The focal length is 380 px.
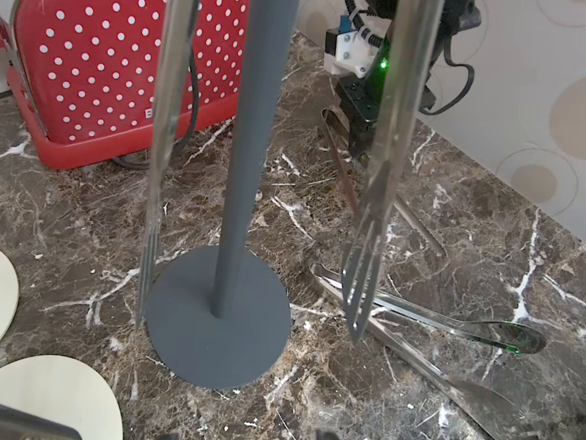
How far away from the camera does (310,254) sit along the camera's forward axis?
16.66 inches

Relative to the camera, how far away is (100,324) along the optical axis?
1.059 feet

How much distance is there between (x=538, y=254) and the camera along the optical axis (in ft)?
1.65

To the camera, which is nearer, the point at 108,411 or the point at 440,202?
the point at 108,411

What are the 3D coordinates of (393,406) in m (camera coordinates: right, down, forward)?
(0.089, 0.159, 0.348)

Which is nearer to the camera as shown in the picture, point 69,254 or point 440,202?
point 69,254

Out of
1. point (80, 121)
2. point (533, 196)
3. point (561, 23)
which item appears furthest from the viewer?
point (533, 196)

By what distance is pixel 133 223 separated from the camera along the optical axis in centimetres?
39.4

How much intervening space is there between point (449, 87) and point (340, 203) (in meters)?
0.30

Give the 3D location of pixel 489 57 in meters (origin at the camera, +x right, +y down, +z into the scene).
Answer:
(0.271, -0.212, 0.583)

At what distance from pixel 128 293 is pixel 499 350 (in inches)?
14.94

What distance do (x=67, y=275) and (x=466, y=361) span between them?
0.40m

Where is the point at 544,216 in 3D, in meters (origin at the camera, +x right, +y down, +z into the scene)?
(0.327, -0.001, 0.545)

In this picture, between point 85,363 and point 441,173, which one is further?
point 441,173

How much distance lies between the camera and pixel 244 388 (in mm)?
323

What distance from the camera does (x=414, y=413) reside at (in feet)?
1.14

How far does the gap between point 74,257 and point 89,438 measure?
0.16 meters

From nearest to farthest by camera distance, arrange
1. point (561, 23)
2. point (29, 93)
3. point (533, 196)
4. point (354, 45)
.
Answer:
point (29, 93), point (354, 45), point (561, 23), point (533, 196)

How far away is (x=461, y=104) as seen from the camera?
637 millimetres

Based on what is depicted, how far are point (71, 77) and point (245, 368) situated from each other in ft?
0.99

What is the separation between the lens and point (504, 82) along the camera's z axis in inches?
23.02

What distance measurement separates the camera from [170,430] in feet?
0.95

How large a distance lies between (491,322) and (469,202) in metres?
0.16
